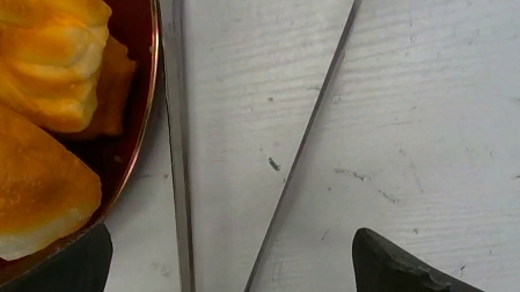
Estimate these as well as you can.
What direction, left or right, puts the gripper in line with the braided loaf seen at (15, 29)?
The answer is left.
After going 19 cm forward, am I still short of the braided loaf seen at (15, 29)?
no
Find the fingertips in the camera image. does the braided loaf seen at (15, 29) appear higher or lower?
The braided loaf seen at (15, 29) is higher in the camera image.
